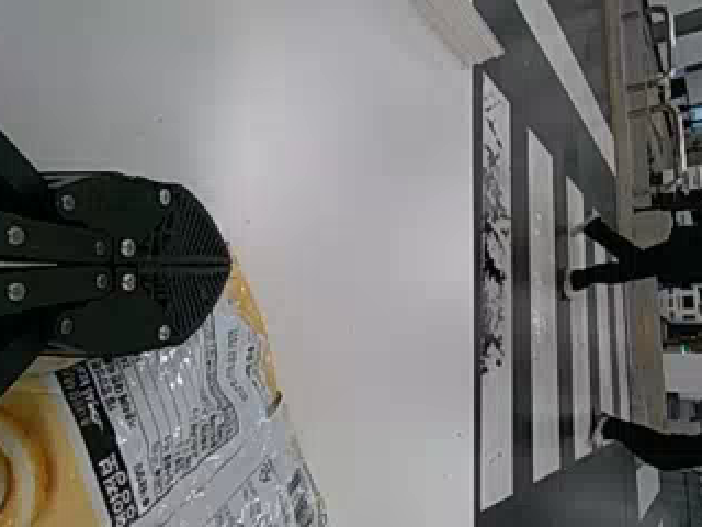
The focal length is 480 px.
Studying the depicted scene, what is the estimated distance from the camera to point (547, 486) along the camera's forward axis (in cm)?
290.5

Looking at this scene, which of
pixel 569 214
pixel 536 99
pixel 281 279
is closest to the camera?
pixel 281 279

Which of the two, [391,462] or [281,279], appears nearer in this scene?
[281,279]

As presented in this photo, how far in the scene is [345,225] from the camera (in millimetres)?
364

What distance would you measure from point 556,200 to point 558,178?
0.702ft

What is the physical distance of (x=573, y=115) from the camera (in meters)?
4.254

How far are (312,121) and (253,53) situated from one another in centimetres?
6.1

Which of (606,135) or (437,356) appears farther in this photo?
(606,135)

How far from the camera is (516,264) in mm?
2777

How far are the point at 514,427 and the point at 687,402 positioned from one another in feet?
24.441

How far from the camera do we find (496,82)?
9.117 ft

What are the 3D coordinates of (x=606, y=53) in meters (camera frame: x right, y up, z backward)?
(3.328, 2.730, -6.002)

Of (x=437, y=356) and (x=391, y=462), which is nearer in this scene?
(x=391, y=462)

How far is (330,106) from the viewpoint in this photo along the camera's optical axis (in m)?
0.363

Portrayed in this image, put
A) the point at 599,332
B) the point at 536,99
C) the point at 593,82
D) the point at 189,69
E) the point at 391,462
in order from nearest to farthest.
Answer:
the point at 189,69 < the point at 391,462 < the point at 536,99 < the point at 599,332 < the point at 593,82

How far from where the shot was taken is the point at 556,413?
3151 mm

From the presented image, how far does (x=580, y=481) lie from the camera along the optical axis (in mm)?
3464

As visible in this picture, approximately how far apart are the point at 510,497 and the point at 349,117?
2.594 meters

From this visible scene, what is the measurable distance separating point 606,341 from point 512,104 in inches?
112.06

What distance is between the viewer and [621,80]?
595.7 centimetres

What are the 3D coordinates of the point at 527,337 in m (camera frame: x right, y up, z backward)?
(1.070, -0.445, -2.835)

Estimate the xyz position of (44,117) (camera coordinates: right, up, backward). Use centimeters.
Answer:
(-13.3, 6.4, -21.2)

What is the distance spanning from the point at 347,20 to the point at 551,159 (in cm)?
357.4
